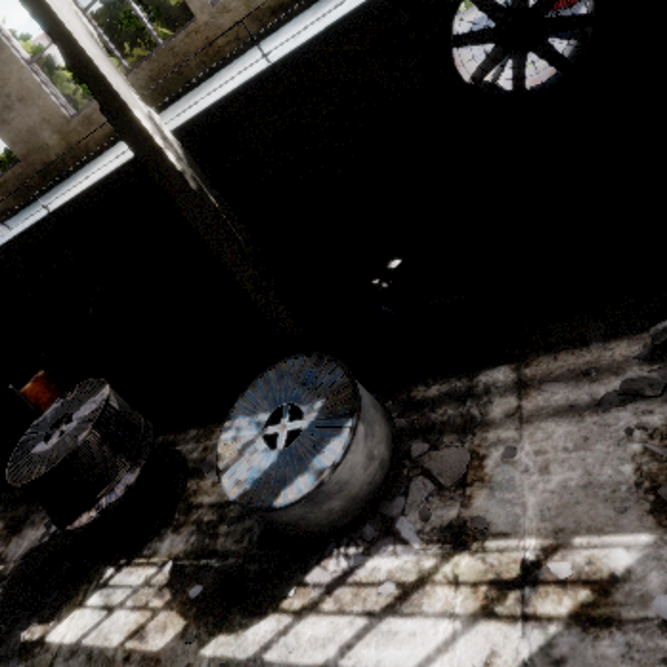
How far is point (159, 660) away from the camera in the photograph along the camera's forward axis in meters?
7.15

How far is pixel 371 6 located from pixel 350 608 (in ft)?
22.3

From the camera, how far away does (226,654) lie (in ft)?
22.1

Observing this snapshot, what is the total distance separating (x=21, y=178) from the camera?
13230 mm

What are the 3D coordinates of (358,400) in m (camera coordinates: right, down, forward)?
(0.22, 0.72, 6.96)

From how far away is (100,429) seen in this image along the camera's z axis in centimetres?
858

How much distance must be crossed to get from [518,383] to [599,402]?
924 mm

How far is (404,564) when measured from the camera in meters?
6.49

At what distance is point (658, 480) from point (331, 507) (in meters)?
3.03

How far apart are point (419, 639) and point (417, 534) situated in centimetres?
107

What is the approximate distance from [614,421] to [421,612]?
103 inches

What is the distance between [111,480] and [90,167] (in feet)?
22.0

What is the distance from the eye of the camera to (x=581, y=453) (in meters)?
6.43

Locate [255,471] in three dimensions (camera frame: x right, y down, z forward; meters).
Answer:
(-0.96, 1.60, 7.19)

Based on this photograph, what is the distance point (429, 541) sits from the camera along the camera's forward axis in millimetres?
6544

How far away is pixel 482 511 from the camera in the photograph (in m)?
6.50

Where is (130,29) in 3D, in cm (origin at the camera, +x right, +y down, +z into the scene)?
(-875, -1313, 2473)

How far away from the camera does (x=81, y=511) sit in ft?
28.3
